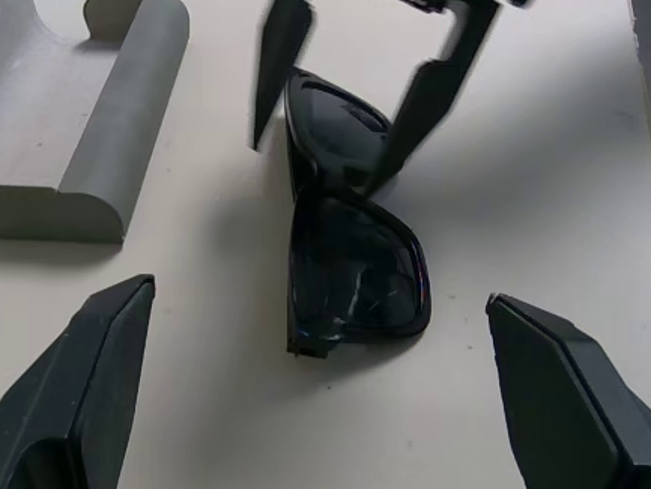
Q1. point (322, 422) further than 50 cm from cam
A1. no

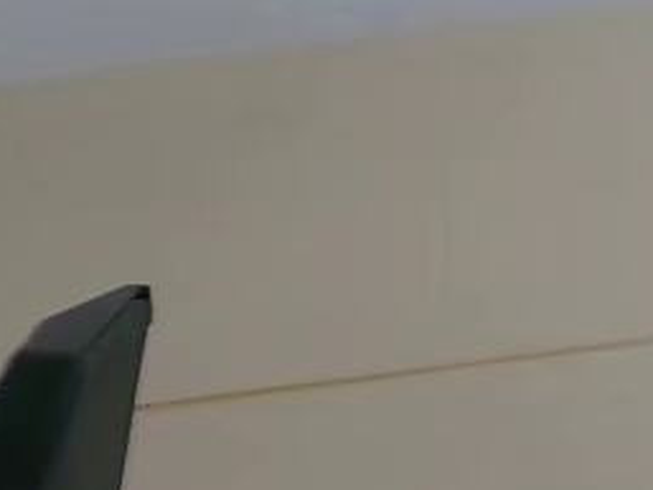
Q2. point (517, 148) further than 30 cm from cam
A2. yes

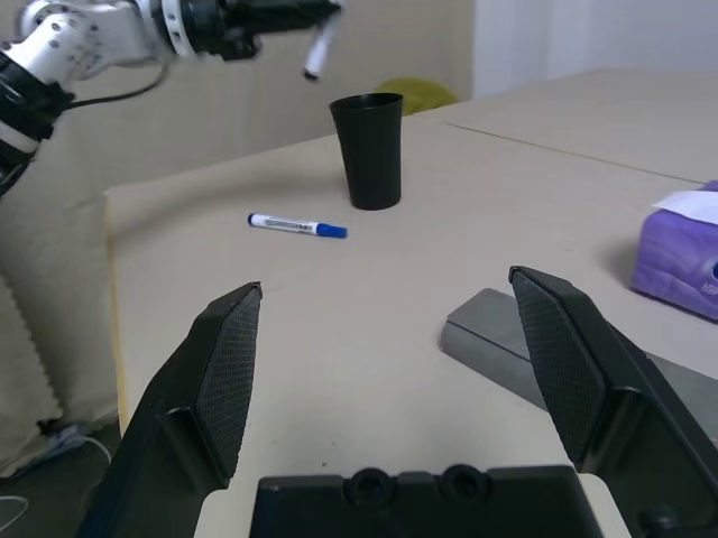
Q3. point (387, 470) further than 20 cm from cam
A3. yes

